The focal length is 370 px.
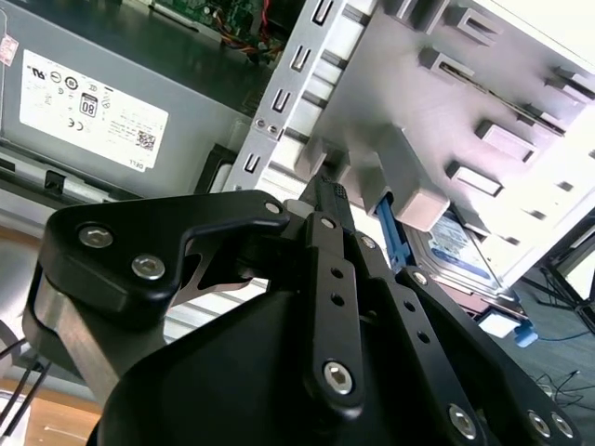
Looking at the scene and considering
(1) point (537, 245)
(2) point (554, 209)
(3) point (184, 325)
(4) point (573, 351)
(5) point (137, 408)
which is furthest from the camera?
(4) point (573, 351)

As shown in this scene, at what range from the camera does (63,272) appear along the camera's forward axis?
7.1 cm

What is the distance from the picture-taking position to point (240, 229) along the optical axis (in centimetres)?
10.3

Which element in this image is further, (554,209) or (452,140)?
(554,209)

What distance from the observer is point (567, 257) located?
1281 mm

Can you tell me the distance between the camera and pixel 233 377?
64 mm

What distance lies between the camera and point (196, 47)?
273 mm

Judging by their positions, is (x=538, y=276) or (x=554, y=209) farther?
(x=538, y=276)

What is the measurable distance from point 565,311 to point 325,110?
5.652 feet

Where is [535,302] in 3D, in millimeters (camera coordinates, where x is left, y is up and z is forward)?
(-1005, -344, 1536)

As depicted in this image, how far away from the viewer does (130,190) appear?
229 mm

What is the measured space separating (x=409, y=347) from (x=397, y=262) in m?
0.208

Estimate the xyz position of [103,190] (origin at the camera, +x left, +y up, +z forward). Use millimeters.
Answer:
(118, 18, 223)

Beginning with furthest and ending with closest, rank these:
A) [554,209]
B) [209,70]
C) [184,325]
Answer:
[184,325] > [554,209] > [209,70]

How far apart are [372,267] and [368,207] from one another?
0.259 meters

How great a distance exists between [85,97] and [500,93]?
13.16 inches

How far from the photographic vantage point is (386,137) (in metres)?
0.352

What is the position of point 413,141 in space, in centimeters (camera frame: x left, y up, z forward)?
(-11.5, 7.8, 36.2)

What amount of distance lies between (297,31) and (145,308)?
0.468 ft

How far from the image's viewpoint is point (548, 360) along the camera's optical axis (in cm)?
172.2

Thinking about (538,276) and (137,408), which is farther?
(538,276)

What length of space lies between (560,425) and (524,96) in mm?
336

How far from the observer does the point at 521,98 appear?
336mm
